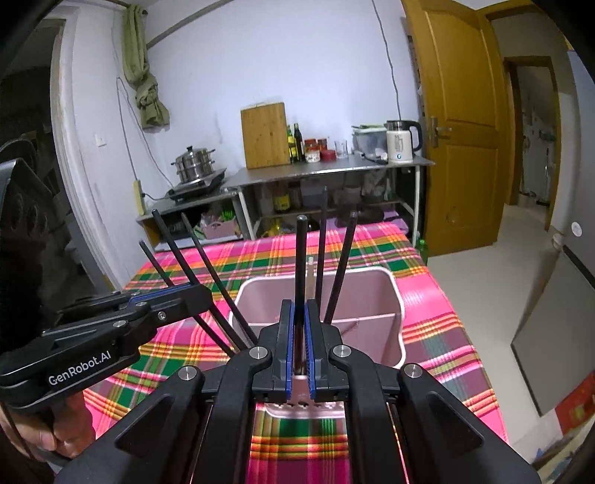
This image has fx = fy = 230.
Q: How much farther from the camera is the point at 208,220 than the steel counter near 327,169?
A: 17.5 cm.
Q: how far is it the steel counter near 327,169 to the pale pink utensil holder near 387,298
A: 106.7 cm.
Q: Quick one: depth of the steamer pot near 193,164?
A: 124.7 cm.
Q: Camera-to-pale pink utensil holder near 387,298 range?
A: 20.5 cm.
